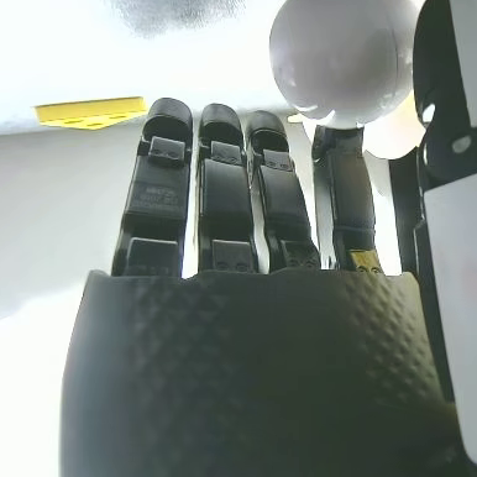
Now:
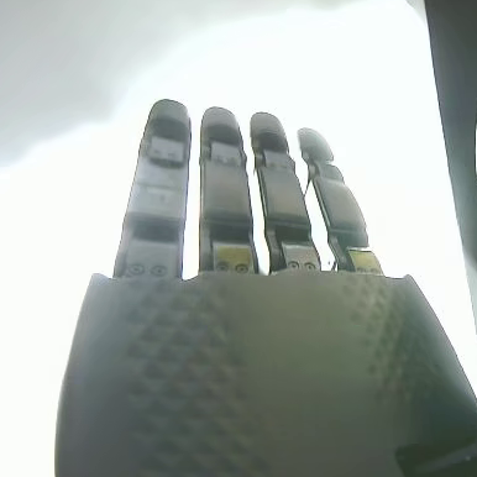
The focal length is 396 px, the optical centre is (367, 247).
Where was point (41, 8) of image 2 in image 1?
[65, 172]
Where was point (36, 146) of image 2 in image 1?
[31, 291]
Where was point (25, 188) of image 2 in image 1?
[11, 331]
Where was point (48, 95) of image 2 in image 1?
[54, 246]
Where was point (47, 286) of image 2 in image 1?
[8, 431]
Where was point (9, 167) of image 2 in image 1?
[0, 310]
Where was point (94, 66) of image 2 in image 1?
[102, 223]
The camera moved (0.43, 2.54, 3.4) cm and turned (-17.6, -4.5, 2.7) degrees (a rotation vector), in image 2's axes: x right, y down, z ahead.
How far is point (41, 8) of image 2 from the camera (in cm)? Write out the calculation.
In image 1: (65, 172)
Lens distortion: too large to triangulate
Estimated depth ~ 25.2 cm
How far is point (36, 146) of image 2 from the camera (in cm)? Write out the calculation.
In image 1: (31, 291)
Lens distortion: too large to triangulate
Estimated depth ~ 26.2 cm
